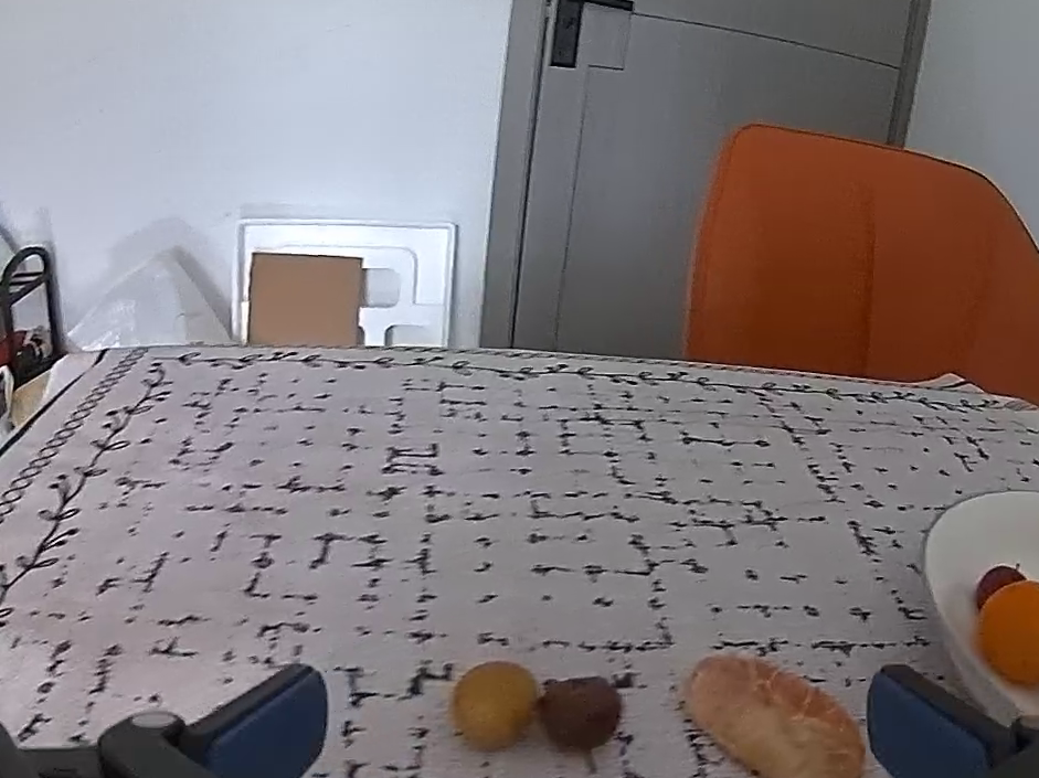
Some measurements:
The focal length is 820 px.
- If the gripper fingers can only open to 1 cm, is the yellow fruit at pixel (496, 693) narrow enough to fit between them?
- No
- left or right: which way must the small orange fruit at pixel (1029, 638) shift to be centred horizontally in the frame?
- Left
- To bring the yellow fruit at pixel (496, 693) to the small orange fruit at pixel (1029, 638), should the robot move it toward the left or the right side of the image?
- Right
